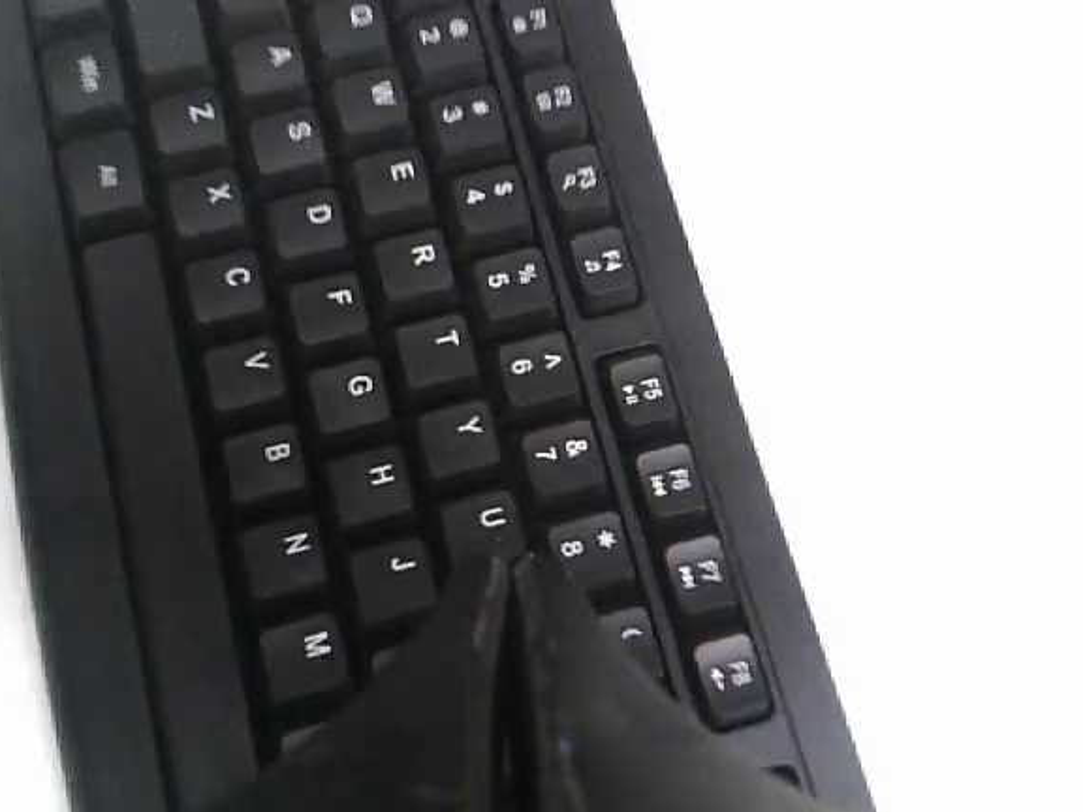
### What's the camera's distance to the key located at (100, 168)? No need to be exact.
8 in.

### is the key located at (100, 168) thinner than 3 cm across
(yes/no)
Yes.

